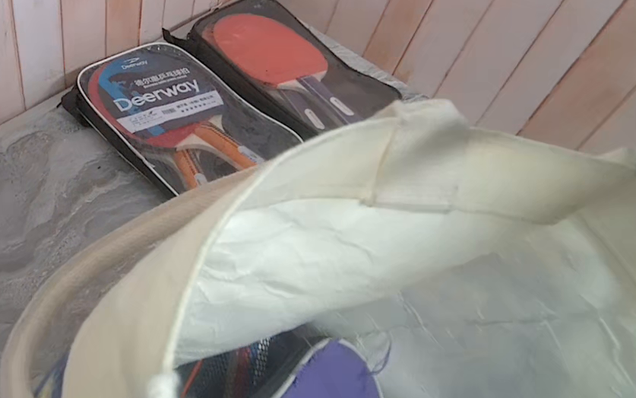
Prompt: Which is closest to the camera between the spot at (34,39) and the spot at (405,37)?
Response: spot at (34,39)

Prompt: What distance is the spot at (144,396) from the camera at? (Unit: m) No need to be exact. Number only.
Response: 0.09

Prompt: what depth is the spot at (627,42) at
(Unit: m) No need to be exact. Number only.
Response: 0.70

